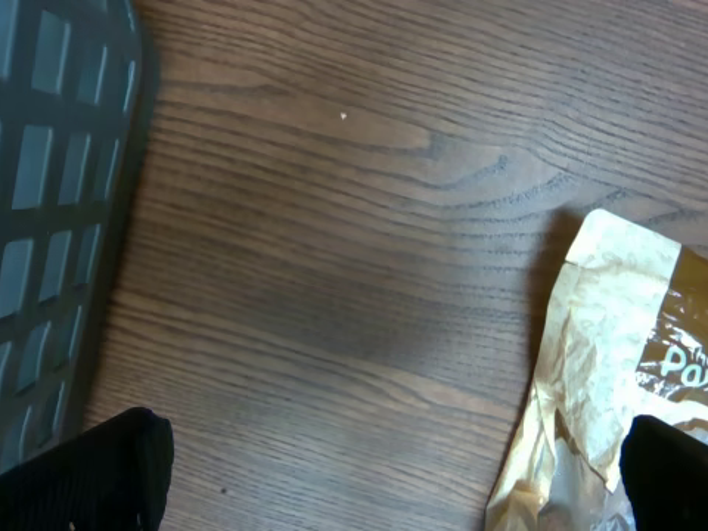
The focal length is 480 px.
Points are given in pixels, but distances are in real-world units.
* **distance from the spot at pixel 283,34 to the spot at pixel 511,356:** 7.9 in
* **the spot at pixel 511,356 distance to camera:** 9.8 in
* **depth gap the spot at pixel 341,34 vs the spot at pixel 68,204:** 1.4 in
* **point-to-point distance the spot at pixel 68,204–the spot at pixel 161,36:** 4.0 in
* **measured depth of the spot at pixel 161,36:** 9.6 in
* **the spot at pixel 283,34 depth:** 9.3 in
